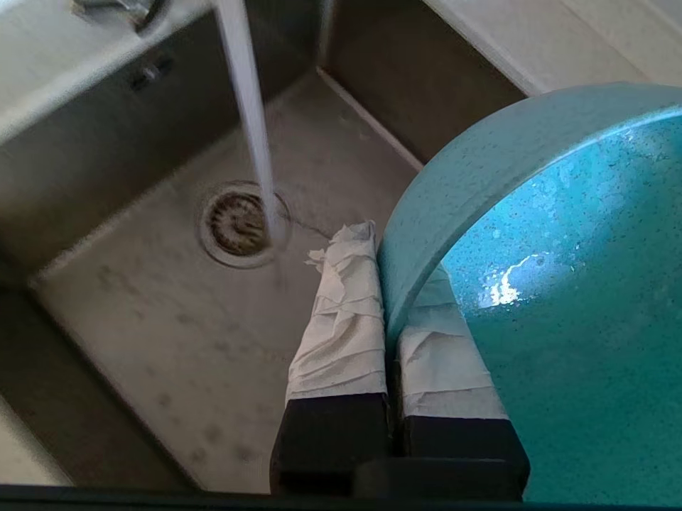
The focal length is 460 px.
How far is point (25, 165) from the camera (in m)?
0.402
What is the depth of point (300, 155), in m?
0.625
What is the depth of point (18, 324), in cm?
42.9
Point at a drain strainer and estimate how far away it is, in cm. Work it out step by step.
Position in the image: (234, 240)
Edges: (221, 184), (243, 267)
Span in the image = √((243 − 221)² + (267 − 184)²) = 86 px
Physical span ≈ 11.4 cm
Depth = focal length × physical span / span in the image = 460 × 11.4 / 86 = 61.0 cm
